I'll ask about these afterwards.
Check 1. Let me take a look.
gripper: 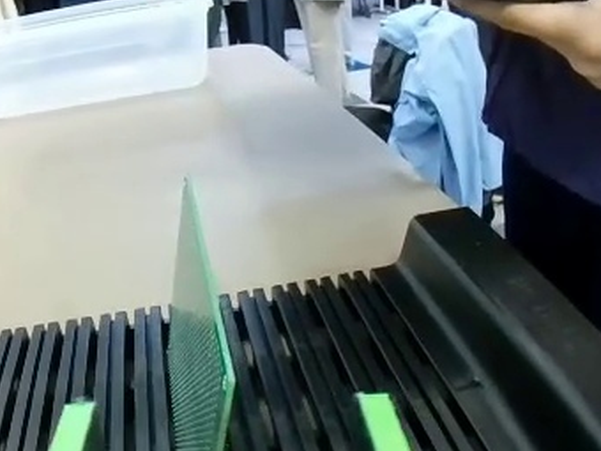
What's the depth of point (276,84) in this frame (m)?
0.727 meters.
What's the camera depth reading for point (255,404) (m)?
0.235 meters.
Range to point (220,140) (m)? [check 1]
0.547 meters.
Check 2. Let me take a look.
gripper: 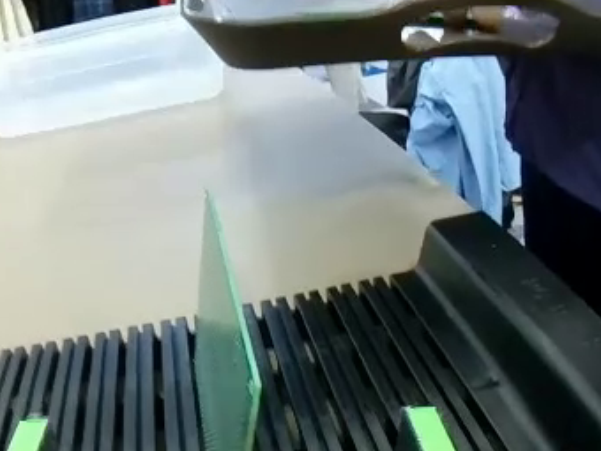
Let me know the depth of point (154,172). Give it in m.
0.540 meters.
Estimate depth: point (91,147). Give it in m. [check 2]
0.634 meters.
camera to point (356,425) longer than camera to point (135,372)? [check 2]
No.
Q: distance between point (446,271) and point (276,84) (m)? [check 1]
0.502 meters.
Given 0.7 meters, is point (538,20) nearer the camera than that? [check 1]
Yes.
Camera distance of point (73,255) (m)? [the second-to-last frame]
0.368 meters.
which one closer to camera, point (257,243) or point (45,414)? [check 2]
Point (45,414).
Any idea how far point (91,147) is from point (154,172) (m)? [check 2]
0.135 meters.
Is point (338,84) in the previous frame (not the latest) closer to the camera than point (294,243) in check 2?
No.
